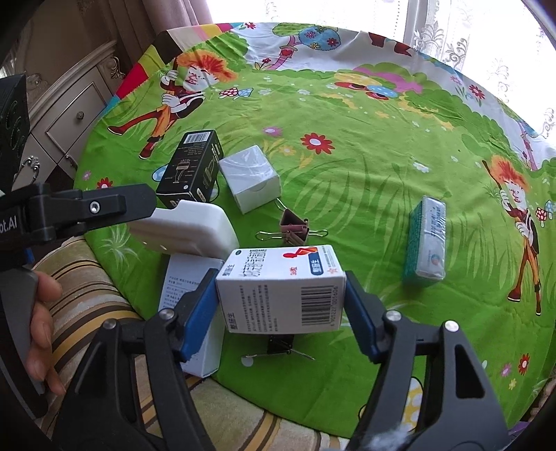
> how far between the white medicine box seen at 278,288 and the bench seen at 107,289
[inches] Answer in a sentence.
The real-world distance between the white medicine box seen at 278,288 and the bench seen at 107,289 is approximately 7.3in.
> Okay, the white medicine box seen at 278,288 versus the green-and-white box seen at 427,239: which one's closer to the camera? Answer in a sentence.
The white medicine box seen at 278,288 and the green-and-white box seen at 427,239 differ in depth, and the closer of them is the white medicine box.
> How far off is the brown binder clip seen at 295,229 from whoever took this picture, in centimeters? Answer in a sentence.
Along the camera's viewing axis, the brown binder clip seen at 295,229 is 15.3cm out.
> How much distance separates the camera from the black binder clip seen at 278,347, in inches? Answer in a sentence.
The camera is separated from the black binder clip seen at 278,347 by 4.7in.
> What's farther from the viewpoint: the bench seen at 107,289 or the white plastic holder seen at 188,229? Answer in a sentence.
Of the bench seen at 107,289 and the white plastic holder seen at 188,229, the more remote from the camera is the bench.
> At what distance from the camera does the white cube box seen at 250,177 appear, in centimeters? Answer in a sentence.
The white cube box seen at 250,177 is at a depth of 17.2cm.
